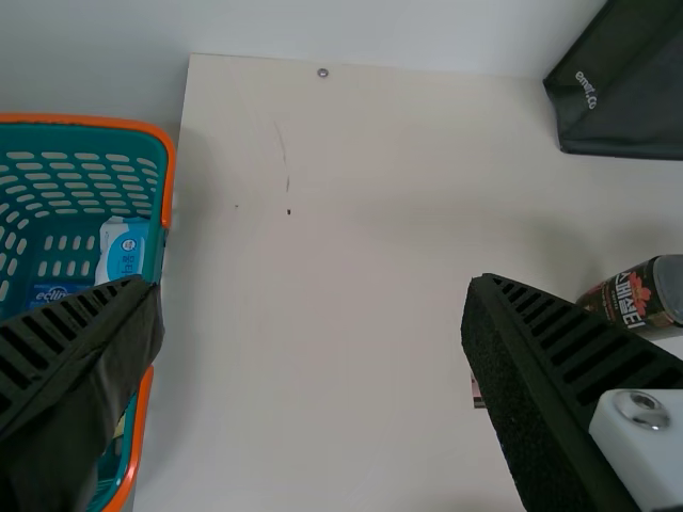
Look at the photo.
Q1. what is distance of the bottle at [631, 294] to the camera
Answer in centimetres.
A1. 37.7 centimetres

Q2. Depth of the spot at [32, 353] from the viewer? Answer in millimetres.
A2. 80 millimetres

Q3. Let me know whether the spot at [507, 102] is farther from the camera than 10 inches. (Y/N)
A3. Y

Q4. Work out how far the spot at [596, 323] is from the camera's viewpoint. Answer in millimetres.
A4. 85 millimetres

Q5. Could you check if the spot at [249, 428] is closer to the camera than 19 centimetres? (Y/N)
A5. N

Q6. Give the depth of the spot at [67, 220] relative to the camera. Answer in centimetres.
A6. 56.0 centimetres

